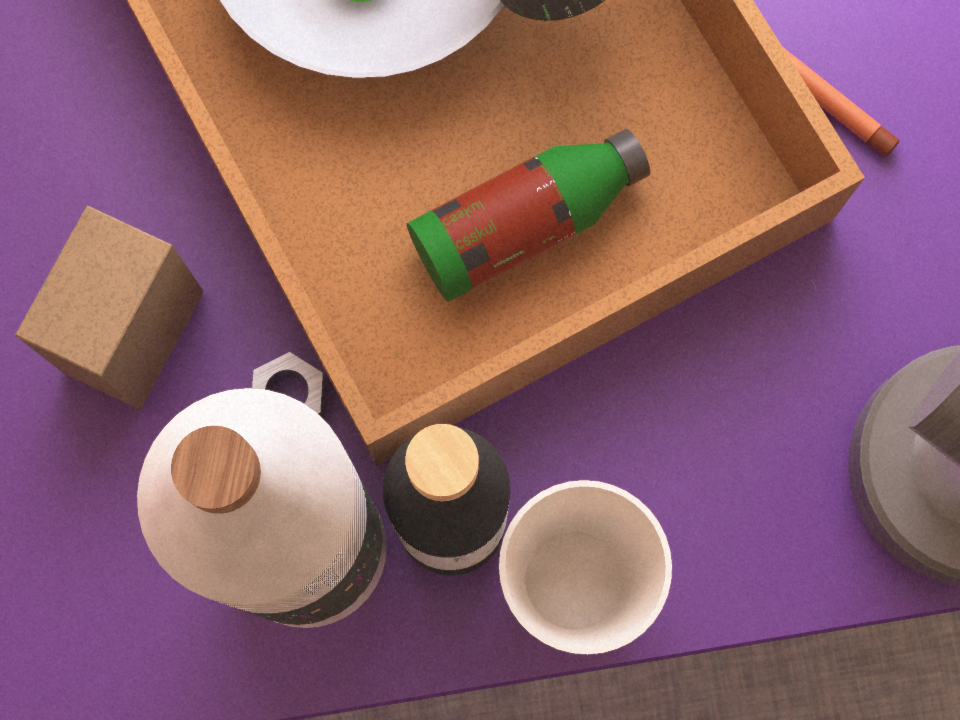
Prompt: Measure the straight-line distance from the bottle @ (524, 211) to the point at (902, 450). Roughly is fine.
Response: about 24 centimeters

Prompt: From where this photo was taken, how far away is the cup @ (585, 567)? Roughly is fine.
Response: about 85 centimeters

Prompt: So how far away from us is the point at (231, 78) in this picture? Roughly is fine.
Response: about 91 centimeters

Prompt: what is distance of the point at (93, 716) to the camera
Roughly is fine.
Response: about 84 centimeters

Prompt: From where this photo was taken, how far away is the box @ (112, 307)? Roughly is fine.
Response: about 79 centimeters

Prompt: 160 centimeters — is the bottle @ (524, 211) closer than that to the camera? Yes or no?
Response: yes

